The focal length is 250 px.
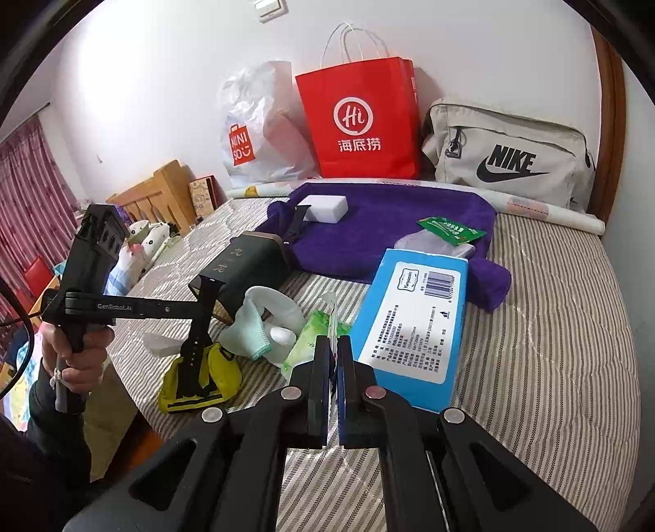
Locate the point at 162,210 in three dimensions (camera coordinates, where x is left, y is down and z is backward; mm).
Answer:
(900, -358, -1079)

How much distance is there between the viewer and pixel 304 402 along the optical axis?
7.7 centimetres

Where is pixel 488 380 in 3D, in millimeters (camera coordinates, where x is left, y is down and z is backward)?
(-146, 97, -191)

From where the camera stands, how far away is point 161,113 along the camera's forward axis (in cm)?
71.8

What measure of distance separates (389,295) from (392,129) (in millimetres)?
373

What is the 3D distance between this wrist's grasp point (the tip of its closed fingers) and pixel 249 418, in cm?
7.0

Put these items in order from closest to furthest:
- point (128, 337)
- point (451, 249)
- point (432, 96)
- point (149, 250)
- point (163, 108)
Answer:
point (451, 249), point (128, 337), point (432, 96), point (163, 108), point (149, 250)

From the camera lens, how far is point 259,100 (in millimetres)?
449

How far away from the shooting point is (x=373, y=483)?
0.499 feet

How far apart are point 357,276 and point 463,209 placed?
8.53 inches

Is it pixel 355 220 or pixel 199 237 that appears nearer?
pixel 355 220

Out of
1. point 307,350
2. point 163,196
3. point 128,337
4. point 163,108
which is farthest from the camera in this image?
point 163,196

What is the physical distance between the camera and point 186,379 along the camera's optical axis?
0.731 feet

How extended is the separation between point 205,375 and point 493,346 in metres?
0.305

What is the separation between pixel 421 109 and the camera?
1.470ft

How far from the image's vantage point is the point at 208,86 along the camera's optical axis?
580 mm

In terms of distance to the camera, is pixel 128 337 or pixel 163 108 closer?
pixel 128 337

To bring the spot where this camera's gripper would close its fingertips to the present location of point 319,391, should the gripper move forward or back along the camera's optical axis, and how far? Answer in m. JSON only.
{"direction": "back", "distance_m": 0.048}

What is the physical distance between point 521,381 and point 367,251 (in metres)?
0.259

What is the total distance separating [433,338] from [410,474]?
0.469ft

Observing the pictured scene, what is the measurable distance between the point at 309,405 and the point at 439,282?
176 millimetres

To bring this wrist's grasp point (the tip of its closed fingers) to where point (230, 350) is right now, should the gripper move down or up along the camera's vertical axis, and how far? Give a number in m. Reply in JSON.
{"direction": "down", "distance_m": 0.041}

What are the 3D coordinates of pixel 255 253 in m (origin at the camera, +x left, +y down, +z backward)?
(0.096, -0.030, -0.304)

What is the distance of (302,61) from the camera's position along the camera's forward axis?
454 millimetres

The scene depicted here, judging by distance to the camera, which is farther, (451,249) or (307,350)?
(451,249)

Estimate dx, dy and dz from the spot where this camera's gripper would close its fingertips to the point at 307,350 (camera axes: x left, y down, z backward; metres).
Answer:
(0.023, 0.026, -0.082)

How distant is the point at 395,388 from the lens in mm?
154
